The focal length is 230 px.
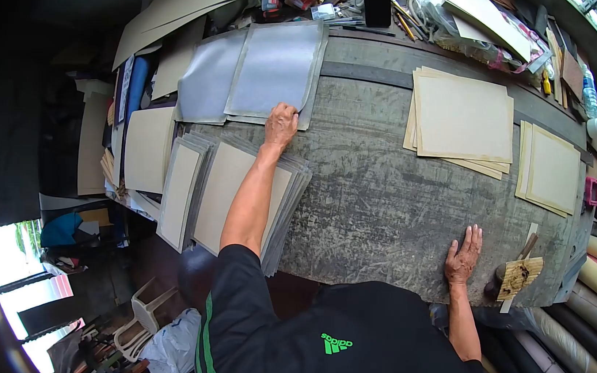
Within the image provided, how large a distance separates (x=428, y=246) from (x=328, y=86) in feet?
1.648

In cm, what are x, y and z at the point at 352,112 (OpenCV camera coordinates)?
(13.5, -19.1, 54.4)

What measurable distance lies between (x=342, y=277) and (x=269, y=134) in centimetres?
41.6

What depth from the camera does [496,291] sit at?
1.286 ft

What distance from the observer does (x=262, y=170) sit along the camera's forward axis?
45.1 cm

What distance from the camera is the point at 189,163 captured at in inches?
23.13

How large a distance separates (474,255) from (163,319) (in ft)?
7.734

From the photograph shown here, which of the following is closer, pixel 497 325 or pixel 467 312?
pixel 467 312

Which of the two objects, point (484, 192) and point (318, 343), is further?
point (484, 192)

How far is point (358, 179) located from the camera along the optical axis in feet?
1.803

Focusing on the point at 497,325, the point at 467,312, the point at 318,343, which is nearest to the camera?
the point at 318,343

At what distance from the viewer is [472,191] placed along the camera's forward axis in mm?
459

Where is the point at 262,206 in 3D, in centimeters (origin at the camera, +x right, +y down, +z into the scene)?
(-6.9, 3.7, 42.6)

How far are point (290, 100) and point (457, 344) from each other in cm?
73.4

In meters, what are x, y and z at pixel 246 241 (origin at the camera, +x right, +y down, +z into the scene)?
(-0.090, 0.093, 0.373)

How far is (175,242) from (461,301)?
2.729 ft

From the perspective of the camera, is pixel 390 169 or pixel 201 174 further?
pixel 201 174

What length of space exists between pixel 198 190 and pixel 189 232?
0.142 metres

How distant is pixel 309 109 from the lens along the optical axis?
0.572 metres

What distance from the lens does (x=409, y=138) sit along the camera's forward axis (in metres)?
0.505

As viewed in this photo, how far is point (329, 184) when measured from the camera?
1.879ft

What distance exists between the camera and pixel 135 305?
1.405 meters

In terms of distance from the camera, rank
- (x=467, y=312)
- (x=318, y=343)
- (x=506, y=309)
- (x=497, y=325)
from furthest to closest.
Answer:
(x=497, y=325), (x=506, y=309), (x=467, y=312), (x=318, y=343)
